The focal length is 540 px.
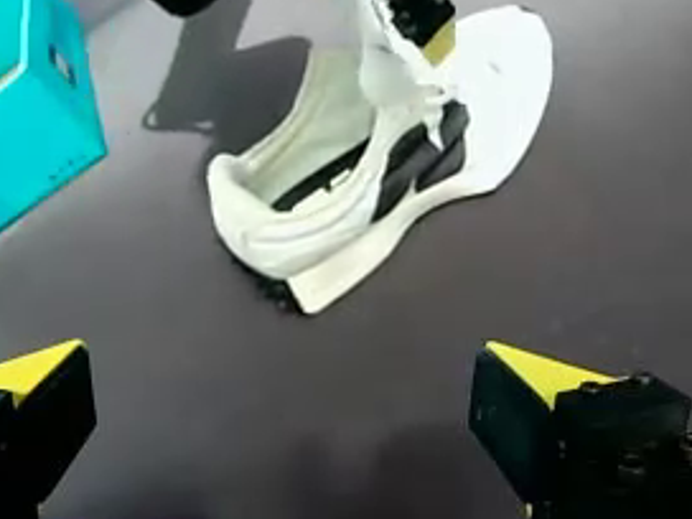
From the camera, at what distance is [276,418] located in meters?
0.350

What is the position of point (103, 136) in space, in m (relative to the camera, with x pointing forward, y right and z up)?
(0.545, -0.270, 0.131)

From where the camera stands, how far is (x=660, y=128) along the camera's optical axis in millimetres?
353

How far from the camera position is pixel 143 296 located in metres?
0.427

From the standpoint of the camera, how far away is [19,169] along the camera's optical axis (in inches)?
19.09

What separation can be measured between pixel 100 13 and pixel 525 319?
29.18 inches

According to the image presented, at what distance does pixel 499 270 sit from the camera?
0.351 metres

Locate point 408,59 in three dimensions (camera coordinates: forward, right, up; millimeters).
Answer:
(288, 37, 111)

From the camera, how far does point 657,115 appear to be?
1.171ft

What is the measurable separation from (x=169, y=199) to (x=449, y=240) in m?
0.255

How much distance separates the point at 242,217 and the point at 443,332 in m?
0.147

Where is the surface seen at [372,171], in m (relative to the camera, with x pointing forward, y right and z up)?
(0.314, 0.016, 0.051)

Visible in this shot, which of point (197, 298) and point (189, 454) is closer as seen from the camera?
point (189, 454)

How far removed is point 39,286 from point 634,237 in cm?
51.5

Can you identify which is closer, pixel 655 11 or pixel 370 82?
pixel 370 82

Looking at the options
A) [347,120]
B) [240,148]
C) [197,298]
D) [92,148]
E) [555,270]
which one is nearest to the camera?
[555,270]

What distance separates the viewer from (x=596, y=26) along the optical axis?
0.411 m

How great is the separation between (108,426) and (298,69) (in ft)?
1.207

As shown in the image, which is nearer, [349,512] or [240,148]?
[349,512]

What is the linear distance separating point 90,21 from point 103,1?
5.3cm

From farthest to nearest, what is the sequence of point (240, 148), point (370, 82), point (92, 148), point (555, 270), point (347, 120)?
point (92, 148) → point (240, 148) → point (347, 120) → point (555, 270) → point (370, 82)

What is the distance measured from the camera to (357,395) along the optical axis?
34.2 cm

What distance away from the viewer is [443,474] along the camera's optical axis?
304 millimetres
